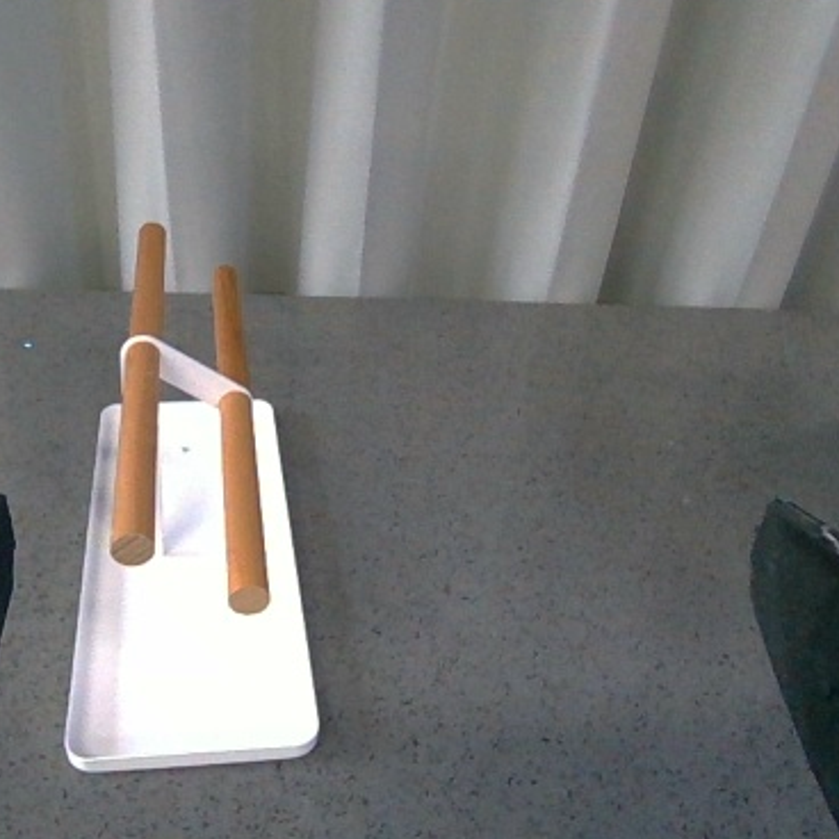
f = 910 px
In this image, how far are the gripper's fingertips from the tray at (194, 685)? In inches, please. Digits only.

13.6

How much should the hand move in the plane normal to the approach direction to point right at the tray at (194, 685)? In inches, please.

left: 2.1, down: 10.7

